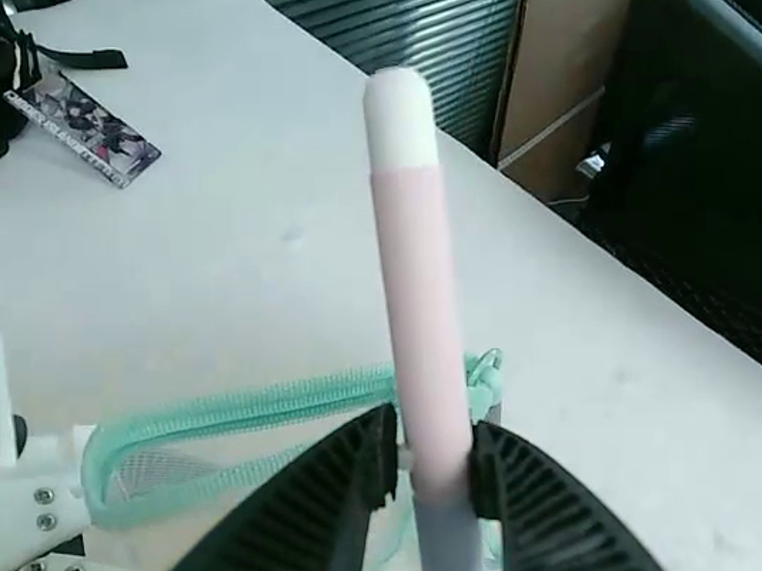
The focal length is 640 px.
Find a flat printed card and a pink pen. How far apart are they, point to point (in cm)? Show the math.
Flat printed card: at (89, 124), depth ≈ 52.5 cm
Pink pen: at (410, 269), depth ≈ 12.1 cm
Difference in the image plane ≈ 32.8 cm
Depth difference = 52.5 − 12.1 = 40.4 cm
Straight-line distance = √(difference in the image plane² + depth difference²) = √(32.8² + 40.4²) = 52.0 cm
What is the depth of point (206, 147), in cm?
56.0
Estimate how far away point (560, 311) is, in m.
0.521
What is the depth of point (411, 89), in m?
0.117
